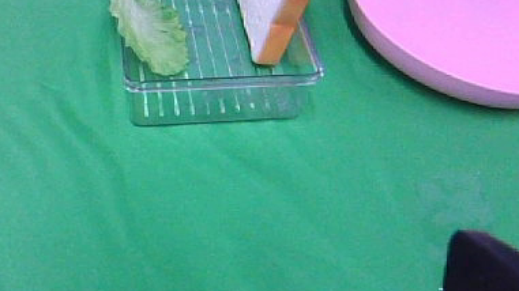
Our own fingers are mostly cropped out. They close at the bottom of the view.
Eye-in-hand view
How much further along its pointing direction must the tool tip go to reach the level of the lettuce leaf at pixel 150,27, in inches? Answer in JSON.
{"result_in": 16}

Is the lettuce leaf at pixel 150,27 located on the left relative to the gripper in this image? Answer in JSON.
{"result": true}

